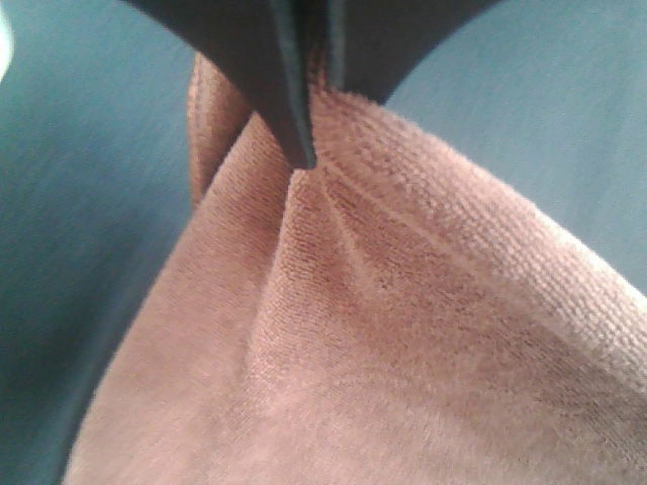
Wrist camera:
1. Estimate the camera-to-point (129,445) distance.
Approximately 23.3 centimeters.
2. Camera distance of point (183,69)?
Approximately 28.1 centimeters.
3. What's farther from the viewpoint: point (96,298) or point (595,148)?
Point (595,148).
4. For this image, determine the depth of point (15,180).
Approximately 25.0 centimeters.
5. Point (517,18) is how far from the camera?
Approximately 33.7 centimeters.
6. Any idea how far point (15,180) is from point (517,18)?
Approximately 31.5 centimeters.
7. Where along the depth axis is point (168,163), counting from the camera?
Approximately 26.7 centimeters.
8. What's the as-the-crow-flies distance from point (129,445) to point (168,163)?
Approximately 14.0 centimeters.
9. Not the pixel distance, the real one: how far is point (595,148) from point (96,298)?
Approximately 30.7 centimeters.
